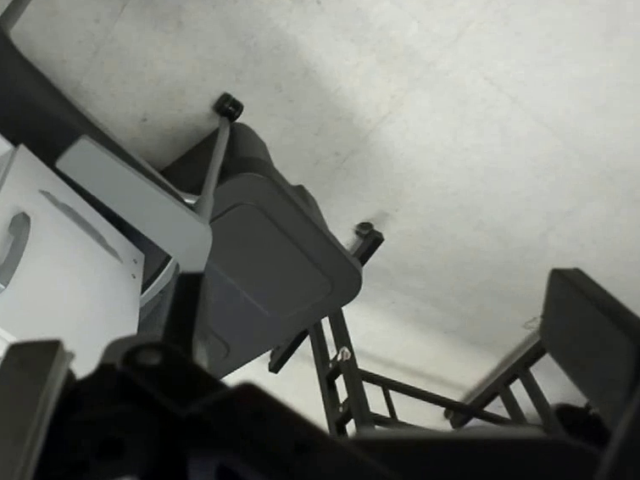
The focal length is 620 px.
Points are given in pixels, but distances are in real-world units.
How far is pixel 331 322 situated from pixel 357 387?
164 millimetres

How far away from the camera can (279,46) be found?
4.390ft

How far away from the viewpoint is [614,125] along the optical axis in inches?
62.43

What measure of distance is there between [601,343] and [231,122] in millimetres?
1319

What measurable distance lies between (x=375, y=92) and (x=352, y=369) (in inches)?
25.54

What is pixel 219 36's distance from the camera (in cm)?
130.4

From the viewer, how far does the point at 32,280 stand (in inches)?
26.76

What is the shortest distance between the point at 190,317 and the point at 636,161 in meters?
1.76

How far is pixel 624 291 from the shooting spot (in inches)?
78.37

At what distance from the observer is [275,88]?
1.40 m

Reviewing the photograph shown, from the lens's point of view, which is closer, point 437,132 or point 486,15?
point 486,15

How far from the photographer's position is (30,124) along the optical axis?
0.83 m

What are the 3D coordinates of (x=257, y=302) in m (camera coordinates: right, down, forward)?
(-0.141, 0.139, 1.379)

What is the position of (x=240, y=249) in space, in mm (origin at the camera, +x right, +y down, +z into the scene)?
(-165, 20, 1270)

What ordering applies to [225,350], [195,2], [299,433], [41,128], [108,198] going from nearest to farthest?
1. [299,433]
2. [108,198]
3. [41,128]
4. [195,2]
5. [225,350]

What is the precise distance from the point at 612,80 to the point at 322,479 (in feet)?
5.35

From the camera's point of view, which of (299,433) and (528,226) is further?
(528,226)

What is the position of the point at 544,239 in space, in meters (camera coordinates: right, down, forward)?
(0.624, -0.002, 1.803)

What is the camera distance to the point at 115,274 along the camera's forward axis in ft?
2.75

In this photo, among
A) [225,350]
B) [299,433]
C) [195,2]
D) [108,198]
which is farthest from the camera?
[225,350]

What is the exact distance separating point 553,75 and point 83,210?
1125mm

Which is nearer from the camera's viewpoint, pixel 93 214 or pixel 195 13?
pixel 93 214

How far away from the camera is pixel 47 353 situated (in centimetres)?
10.8
